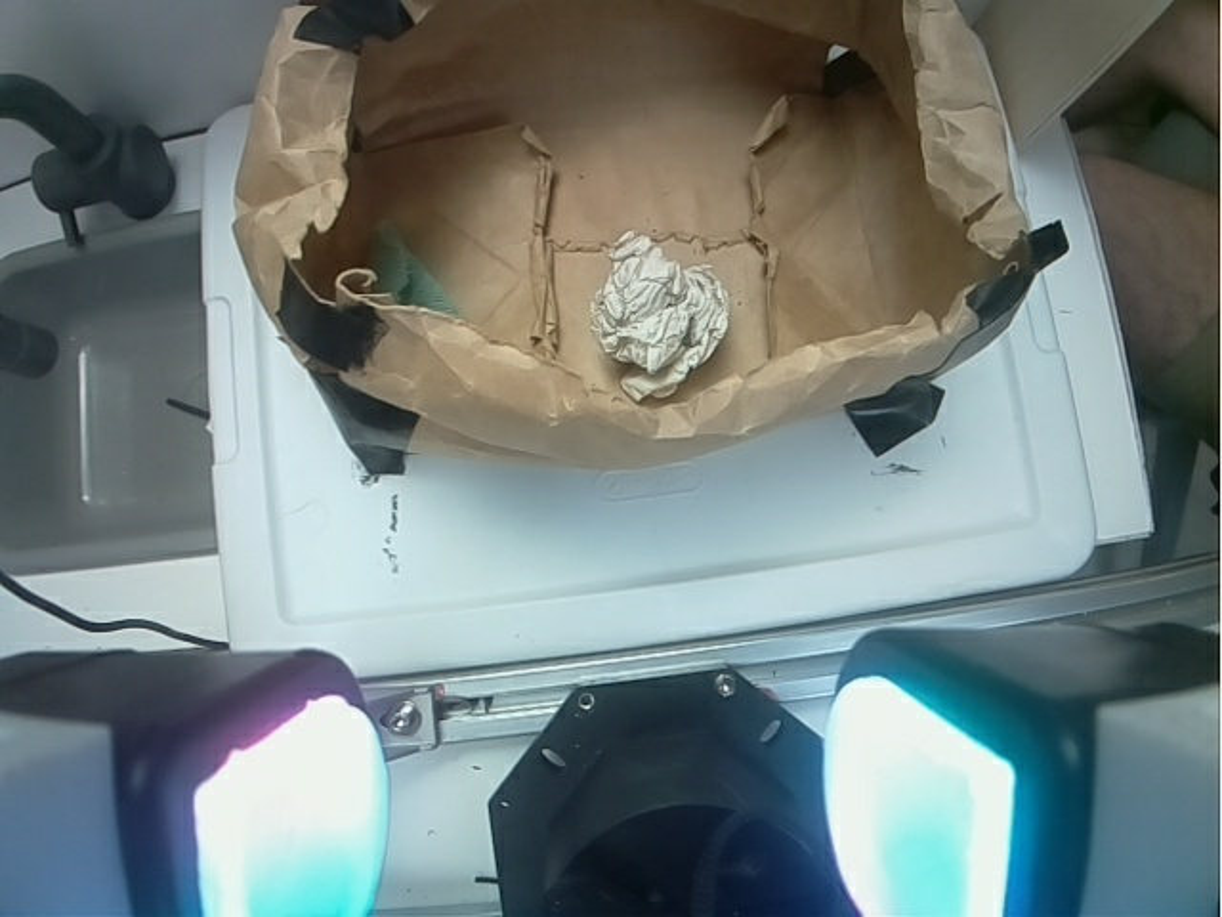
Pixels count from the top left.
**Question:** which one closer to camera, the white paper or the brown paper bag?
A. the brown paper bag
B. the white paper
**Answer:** A.

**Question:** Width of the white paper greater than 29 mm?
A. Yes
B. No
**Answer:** A.

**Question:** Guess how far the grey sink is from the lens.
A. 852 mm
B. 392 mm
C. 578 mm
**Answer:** B.

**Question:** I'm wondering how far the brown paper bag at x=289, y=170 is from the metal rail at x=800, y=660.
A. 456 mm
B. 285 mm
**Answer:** B.

